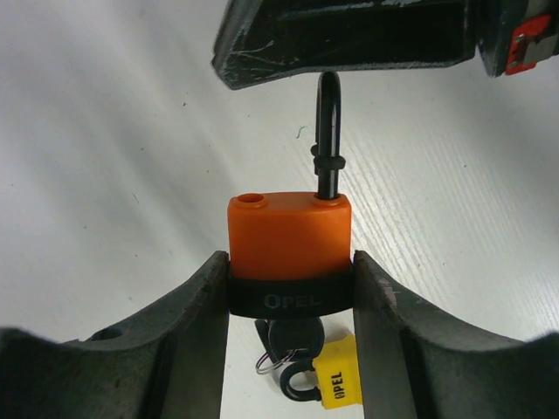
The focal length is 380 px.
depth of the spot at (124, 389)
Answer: Roughly 53 mm from the viewpoint.
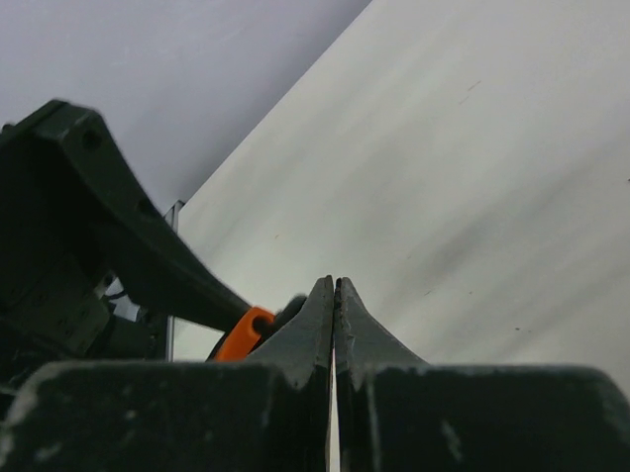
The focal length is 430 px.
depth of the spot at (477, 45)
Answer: Roughly 402 mm from the viewpoint.
